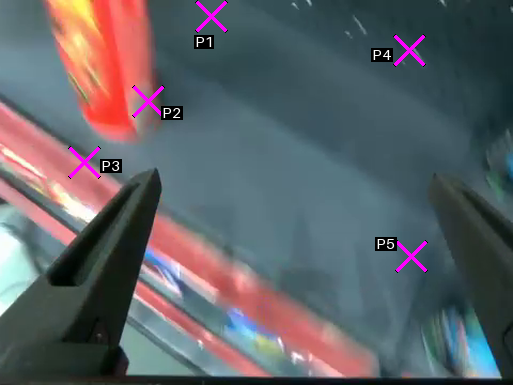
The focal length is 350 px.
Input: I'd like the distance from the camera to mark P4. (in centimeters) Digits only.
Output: 39.0
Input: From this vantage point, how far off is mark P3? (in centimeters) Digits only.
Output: 30.8
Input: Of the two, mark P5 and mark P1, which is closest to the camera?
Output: mark P5
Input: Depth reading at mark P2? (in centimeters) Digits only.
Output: 32.2
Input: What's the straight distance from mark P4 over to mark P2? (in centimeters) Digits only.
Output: 29.3
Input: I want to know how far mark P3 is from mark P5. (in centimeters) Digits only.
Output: 30.0
